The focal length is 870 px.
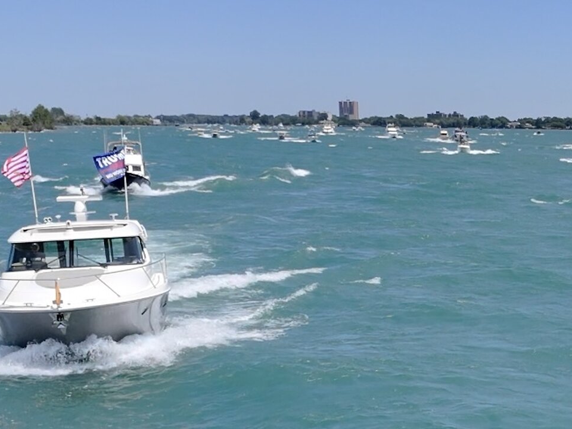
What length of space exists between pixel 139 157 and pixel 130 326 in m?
46.4

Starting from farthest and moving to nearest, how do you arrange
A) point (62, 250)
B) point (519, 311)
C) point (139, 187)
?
point (139, 187), point (519, 311), point (62, 250)

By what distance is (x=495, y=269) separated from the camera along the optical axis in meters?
33.3

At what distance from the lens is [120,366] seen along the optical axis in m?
20.5

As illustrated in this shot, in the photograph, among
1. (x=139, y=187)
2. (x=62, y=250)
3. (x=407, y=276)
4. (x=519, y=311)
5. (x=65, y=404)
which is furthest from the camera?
(x=139, y=187)

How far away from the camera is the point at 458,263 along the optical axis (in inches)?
1360

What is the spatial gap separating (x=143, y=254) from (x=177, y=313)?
3763mm

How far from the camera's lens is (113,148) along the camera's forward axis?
69087mm

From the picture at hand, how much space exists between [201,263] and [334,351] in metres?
13.1

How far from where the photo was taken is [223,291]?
2921cm

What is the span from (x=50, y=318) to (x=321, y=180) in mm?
57775

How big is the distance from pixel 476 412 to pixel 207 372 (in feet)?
20.9

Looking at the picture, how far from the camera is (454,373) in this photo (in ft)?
67.5

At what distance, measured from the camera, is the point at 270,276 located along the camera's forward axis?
3169cm

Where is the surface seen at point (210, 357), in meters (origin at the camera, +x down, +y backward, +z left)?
(3.58, -21.64, 1.90)

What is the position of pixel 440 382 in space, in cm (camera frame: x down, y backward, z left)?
(387, -1995, -355)

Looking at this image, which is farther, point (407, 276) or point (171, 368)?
point (407, 276)

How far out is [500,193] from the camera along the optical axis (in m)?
65.9

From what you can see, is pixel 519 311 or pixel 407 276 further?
pixel 407 276

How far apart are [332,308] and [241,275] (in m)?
5.68

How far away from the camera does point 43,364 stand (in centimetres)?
2025

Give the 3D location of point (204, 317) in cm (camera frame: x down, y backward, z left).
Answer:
(306, -2568, 241)

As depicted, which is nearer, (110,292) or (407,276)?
(110,292)
